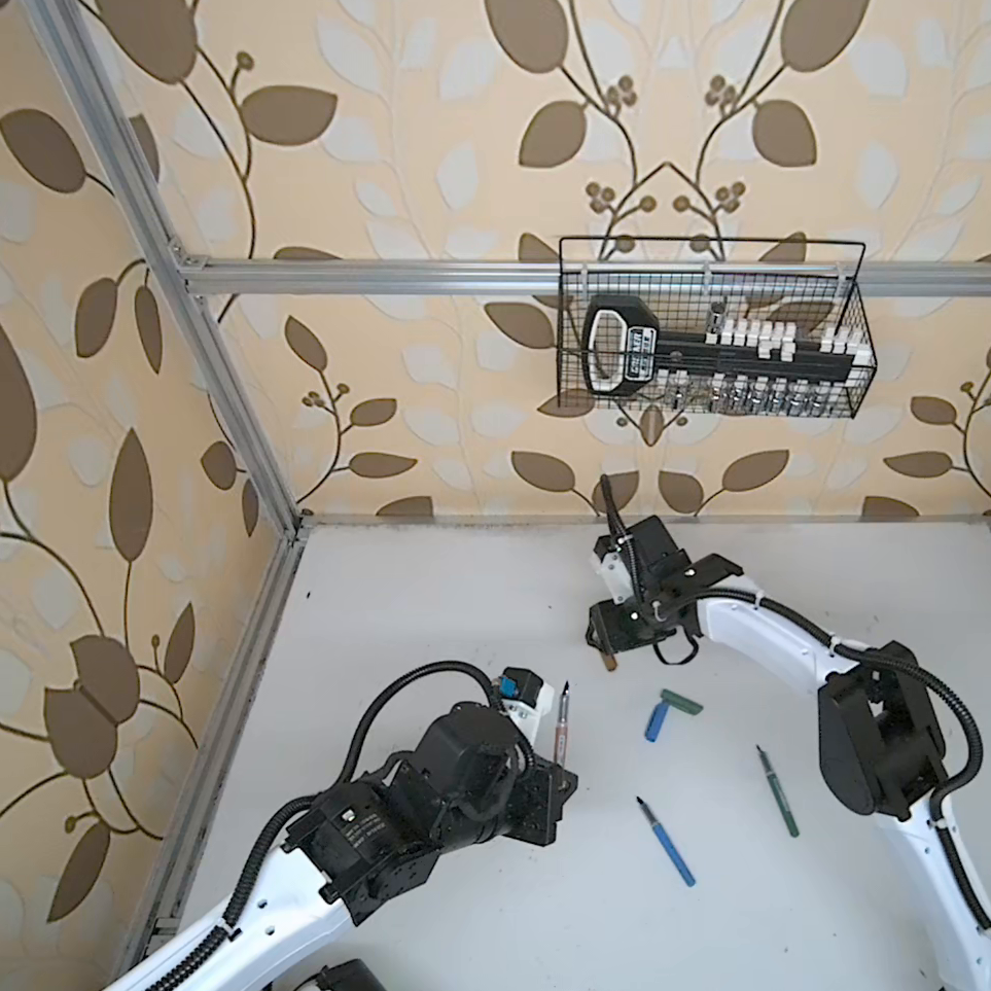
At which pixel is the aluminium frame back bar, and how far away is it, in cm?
(195, 276), 93.0 cm
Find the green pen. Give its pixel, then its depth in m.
(794, 830), 0.899 m
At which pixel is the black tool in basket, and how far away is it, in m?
(626, 347), 0.846 m
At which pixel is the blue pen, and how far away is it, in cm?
(668, 843), 88.9 cm
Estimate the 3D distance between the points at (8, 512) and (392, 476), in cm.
56.1
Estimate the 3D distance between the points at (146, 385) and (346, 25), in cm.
46.2
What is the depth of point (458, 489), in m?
1.21
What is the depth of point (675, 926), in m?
0.84
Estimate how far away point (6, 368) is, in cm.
70.8
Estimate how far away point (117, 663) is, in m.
0.86
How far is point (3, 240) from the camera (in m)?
0.69
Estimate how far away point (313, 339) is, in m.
1.02
